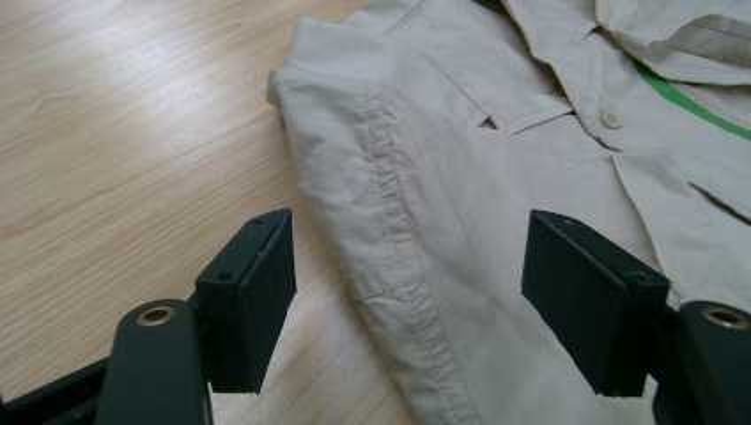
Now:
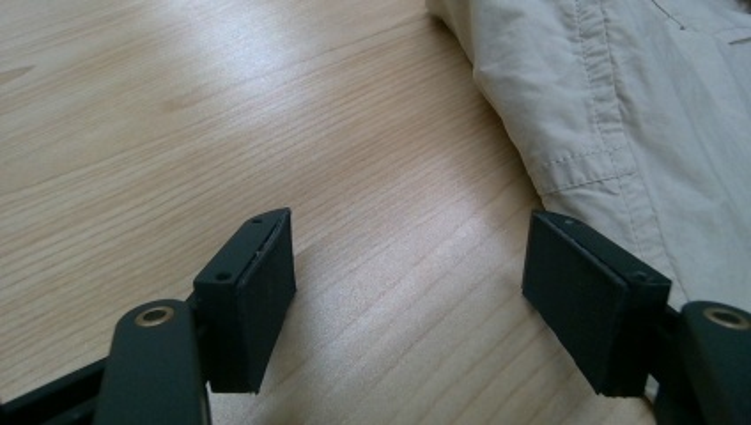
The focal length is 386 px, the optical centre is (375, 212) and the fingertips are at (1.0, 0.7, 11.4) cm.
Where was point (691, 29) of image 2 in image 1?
[497, 118]
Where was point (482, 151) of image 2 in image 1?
[318, 249]
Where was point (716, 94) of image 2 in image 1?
[505, 184]
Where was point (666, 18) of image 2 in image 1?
[473, 112]
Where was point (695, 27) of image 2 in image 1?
[500, 115]
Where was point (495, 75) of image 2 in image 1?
[307, 193]
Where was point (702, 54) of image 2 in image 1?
[495, 148]
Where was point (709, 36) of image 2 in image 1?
[504, 128]
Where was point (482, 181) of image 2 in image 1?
[323, 275]
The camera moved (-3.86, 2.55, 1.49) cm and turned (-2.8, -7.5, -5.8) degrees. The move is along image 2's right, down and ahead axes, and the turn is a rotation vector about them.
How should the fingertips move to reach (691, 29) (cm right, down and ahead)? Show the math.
Same point in image 1: (497, 118)
Lens distortion: small
With the camera's turn undone = (497, 118) rotated by (2.8, 7.5, 5.8) degrees = (568, 108)
Shift in x = 568 - 691 = -123 px
Pixels from centre = 568 - 375 = 193 px
Depth = (focal length × move right - pixels from centre × move ahead) / shift = (386 × (-3.86) - 193 × 1.49) / (-123) = (-1489.96 - 287.57) / (-123) = -1777.53 / (-123) = 14.5 cm
Right of the camera ≈ 12.0 cm
Down from the camera ≈ -7.0 cm
From the fingertips = (right, down, depth) - fingertips = (12.0, -7.0, 14.5) - (1.0, 0.7, 11.4) = (11.0, -7.7, 3.1) cm
Would the fingertips close on that exact spot? no
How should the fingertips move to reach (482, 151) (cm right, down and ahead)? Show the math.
Same point in image 1: (318, 249)
Lens distortion: small
With the camera's turn undone = (318, 249) rotated by (2.8, 7.5, 5.8) degrees = (367, 226)
Shift in x = 367 - 482 = -115 px
Pixels from centre = 367 - 375 = -8 px
Depth = (focal length × move right - pixels from centre × move ahead) / shift = (386 × (-3.86) - (-8) × 1.49) / (-115) = (-1489.96 - (-11.92)) / (-115) = -1478.04 / (-115) = 12.9 cm
Right of the camera = (x - centre x) × depth / focal length = (482 - 375) × 12.9 / 386 = 3.6 cm
Down from the camera = (y - centre y) × depth / focal length = (151 - 212) × 12.9 / 386 = -2.0 cm
From the fingertips = (right, down, depth) - fingertips = (3.6, -2.0, 12.9) - (1.0, 0.7, 11.4) = (2.6, -2.7, 1.5) cm
Would the fingertips close on that exact spot? no
